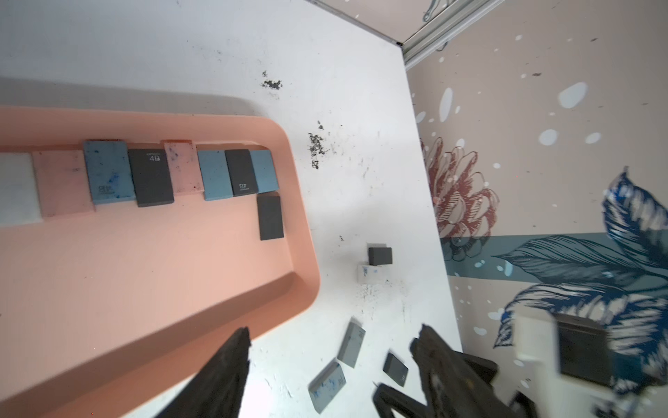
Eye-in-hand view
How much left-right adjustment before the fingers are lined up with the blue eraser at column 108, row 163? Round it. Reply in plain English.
The side-to-side move that centers the gripper on the blue eraser at column 108, row 163 is 0.17 m left.

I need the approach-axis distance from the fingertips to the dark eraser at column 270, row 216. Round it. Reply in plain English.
Measured along the approach axis, the fingertips are short of the dark eraser at column 270, row 216 by 0.16 m.

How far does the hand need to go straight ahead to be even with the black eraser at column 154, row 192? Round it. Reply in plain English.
The remaining forward travel before the fingers are even with the black eraser at column 154, row 192 is 0.12 m.

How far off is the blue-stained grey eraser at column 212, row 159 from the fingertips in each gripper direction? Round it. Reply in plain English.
My fingers reach the blue-stained grey eraser at column 212, row 159 once I move 0.12 m left, 0.02 m up and 0.16 m forward.

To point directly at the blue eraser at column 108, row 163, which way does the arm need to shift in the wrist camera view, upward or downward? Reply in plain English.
Judging by the wrist camera, the tool tip reaches alignment with the blue eraser at column 108, row 163 by moving up.

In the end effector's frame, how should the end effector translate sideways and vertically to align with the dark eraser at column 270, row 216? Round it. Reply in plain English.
To line the gripper up with the dark eraser at column 270, row 216 in its own frame, it should move 0.07 m left and 0.04 m down.

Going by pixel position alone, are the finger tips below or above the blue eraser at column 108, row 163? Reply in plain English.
In the camera image, the finger tips are below the blue eraser at column 108, row 163.

